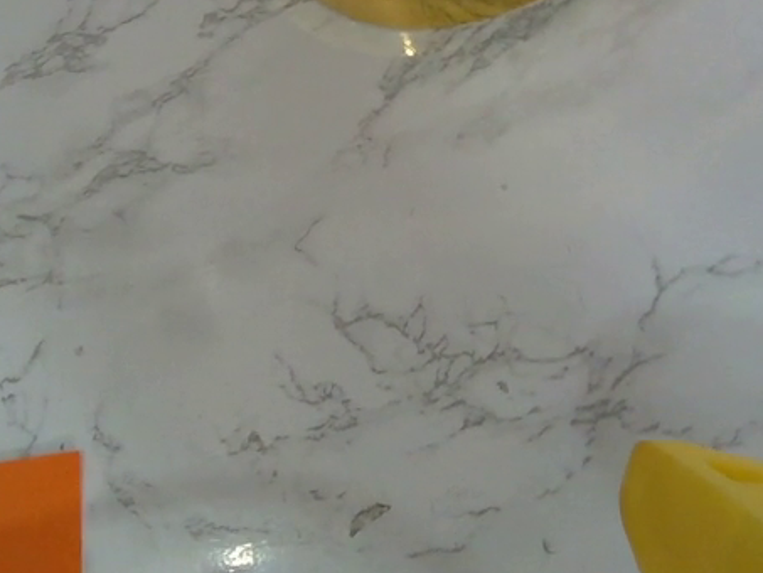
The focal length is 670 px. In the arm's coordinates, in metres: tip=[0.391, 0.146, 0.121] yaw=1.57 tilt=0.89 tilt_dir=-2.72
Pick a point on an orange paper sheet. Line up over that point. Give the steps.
Orange paper sheet: pixel (19, 565)
Spot straight below the gripper: (474, 467)
Gap right in the picture ≈ -0.167 m
Gap up in the picture ≈ -0.035 m
Picture right, in the arm's axes = (cos(yaw), sin(yaw)) = (cos(1.57), sin(1.57)) = (0.001, 1.000)
Picture up, in the arm's axes = (-sin(yaw), cos(yaw)) = (-1.000, 0.001)
Move = gap right × picture right + gap up × picture up = -0.167 × (0.001, 1.000) + (-0.035) × (-1.000, 0.001) = (0.035, -0.167) m
Target = tip + move = (0.391, 0.146) + (0.035, -0.167) = (0.426, -0.021) m
Length of the move = √(0.035² + (-0.167)²) = 0.171 m
Lined up before the move (within 0.02 m)? 0.171 ≥ 0.02, so no
